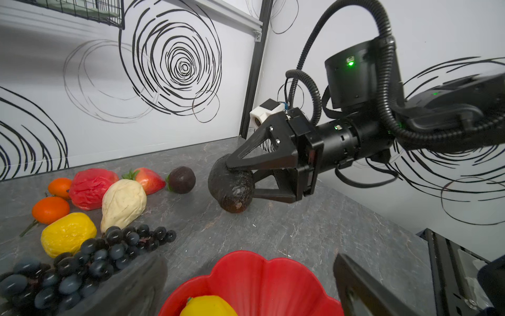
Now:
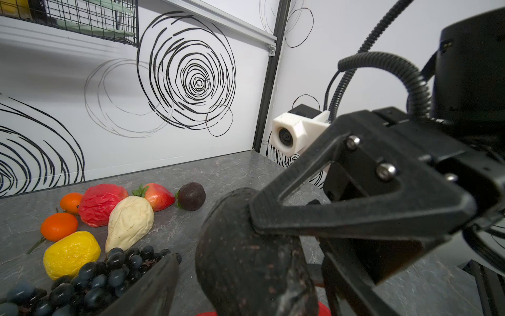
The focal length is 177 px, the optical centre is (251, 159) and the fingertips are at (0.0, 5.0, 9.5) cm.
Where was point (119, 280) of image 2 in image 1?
[120, 253]
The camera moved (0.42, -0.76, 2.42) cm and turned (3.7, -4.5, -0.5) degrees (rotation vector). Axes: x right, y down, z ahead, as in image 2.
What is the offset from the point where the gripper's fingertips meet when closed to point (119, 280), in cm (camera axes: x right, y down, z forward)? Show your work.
Same point in image 1: (120, 253)
Lens distortion: small
With the camera's turn undone = (120, 253) rotated by (-3.7, 4.5, 0.5) degrees = (135, 262)
Parallax in y = 262 - 280 = -18 px
Pixels from centre = 262 - 159 = 103 px
Depth = (focal length × move down - pixels from centre × move ahead) / parallax = (177 × (-0.76) - 103 × 2.42) / (-18) = (-134.52 - 249.26) / (-18) = -383.78 / (-18) = 21.3 cm
Right of the camera ≈ -15.9 cm
Down from the camera ≈ 13.6 cm
Offset = (right, down, depth) - fingertips = (-15.9, 13.6, 21.3) - (0.0, 5.0, 9.5) = (-15.9, 8.6, 11.8) cm
Between the fingers? no
